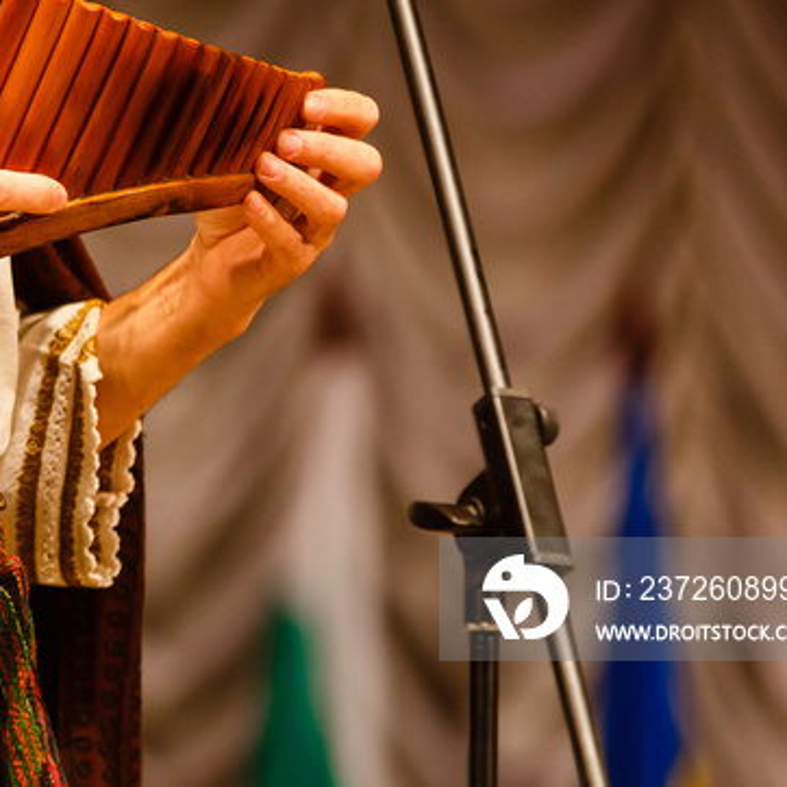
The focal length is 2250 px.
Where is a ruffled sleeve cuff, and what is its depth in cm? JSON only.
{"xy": [64, 455], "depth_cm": 135.4}
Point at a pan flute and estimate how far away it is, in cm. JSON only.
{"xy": [72, 105], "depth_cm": 116.3}
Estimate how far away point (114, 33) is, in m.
1.16
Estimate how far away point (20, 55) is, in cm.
114.1
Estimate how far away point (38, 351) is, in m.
1.37
